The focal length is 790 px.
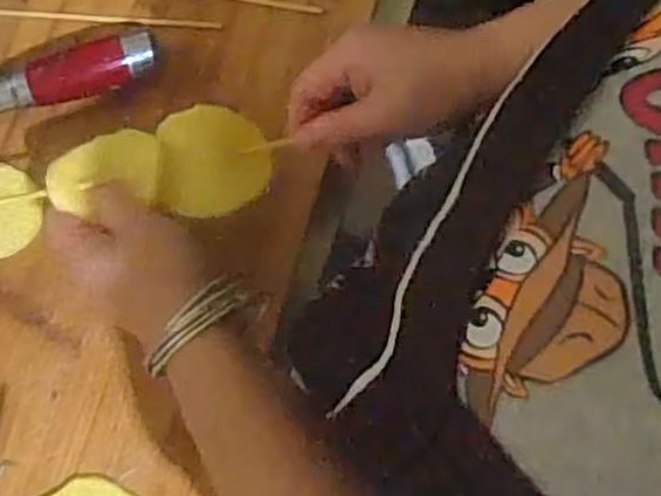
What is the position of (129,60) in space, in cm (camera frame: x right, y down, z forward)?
(-12.6, -11.7, 47.2)

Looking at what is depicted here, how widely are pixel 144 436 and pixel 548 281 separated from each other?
1.093 ft

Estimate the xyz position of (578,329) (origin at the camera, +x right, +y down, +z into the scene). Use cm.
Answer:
(6.1, 1.9, 20.5)

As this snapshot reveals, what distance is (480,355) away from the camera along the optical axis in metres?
0.226

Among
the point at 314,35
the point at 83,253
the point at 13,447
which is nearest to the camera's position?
the point at 83,253

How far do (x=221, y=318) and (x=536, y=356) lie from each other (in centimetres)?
20.7

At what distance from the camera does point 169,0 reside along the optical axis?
0.508m

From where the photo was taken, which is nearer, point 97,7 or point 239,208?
point 239,208

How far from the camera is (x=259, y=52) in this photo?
514mm

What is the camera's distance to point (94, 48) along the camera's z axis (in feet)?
1.538

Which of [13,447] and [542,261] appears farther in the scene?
[13,447]

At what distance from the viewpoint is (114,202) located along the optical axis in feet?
1.359

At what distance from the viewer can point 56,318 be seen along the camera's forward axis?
0.481 m

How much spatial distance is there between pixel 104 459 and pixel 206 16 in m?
0.286

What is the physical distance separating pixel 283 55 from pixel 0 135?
7.57 inches

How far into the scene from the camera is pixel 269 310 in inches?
15.36

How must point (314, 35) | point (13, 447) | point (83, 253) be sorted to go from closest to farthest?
point (83, 253)
point (13, 447)
point (314, 35)

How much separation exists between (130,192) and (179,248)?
0.045 metres

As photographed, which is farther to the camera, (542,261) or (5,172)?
(5,172)

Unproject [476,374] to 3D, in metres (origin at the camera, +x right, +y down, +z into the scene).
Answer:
(0.039, 0.034, 0.226)

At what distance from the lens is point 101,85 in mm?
476

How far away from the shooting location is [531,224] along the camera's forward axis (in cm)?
23.0

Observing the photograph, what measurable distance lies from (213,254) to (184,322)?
0.133ft
